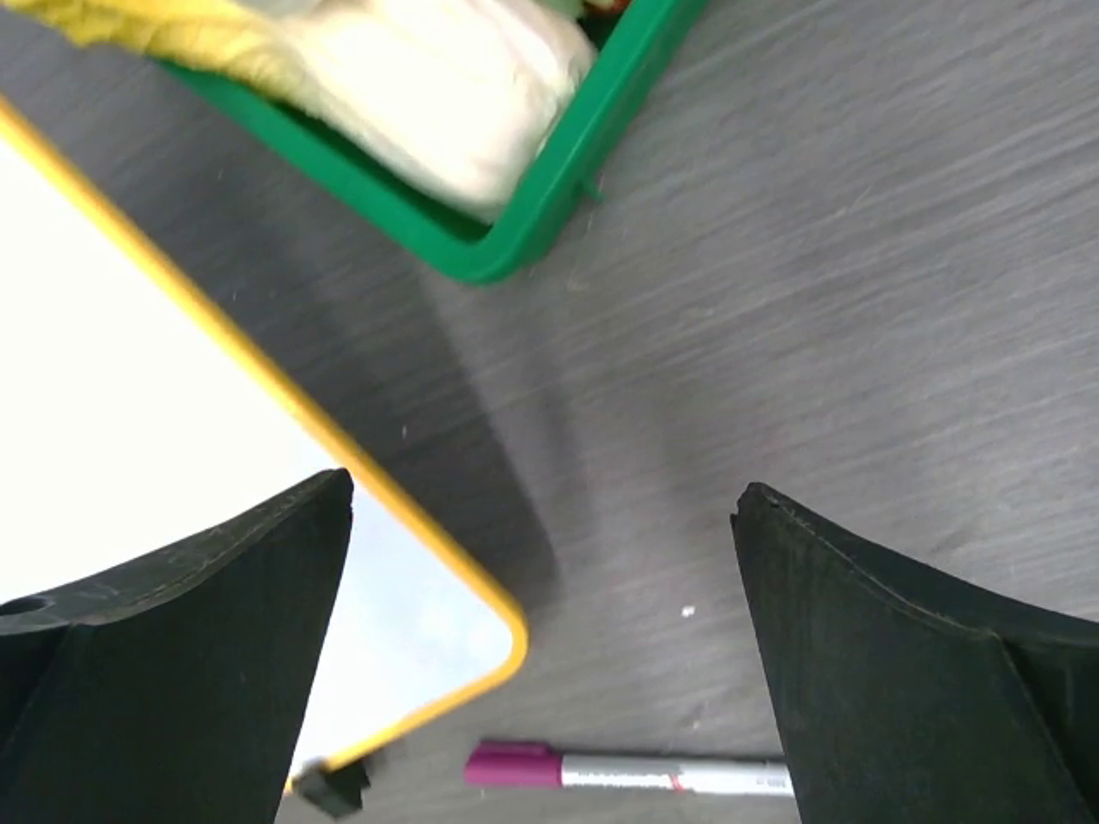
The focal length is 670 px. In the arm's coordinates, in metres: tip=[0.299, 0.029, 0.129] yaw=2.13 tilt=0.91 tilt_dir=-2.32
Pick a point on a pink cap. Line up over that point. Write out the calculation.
Pink cap: pixel (498, 763)
Where the gripper would land: (642, 457)
Offset right in the picture ≈ -0.056 m
Offset up in the picture ≈ -0.124 m
Picture right, in the arm's axes = (cos(yaw), sin(yaw)) = (cos(2.13), sin(2.13)) = (-0.531, 0.848)
Picture up, in the arm's axes = (-sin(yaw), cos(yaw)) = (-0.848, -0.531)
Move = offset right × picture right + offset up × picture up = -0.056 × (-0.531, 0.848) + (-0.124) × (-0.848, -0.531) = (0.135, 0.018) m
Target = tip + move = (0.299, 0.029) + (0.135, 0.018) = (0.434, 0.047) m
Distance to move = √(0.135² + 0.018²) = 0.136 m
Lined up before moving (within 0.02 m)? 0.136 ≥ 0.02, so no
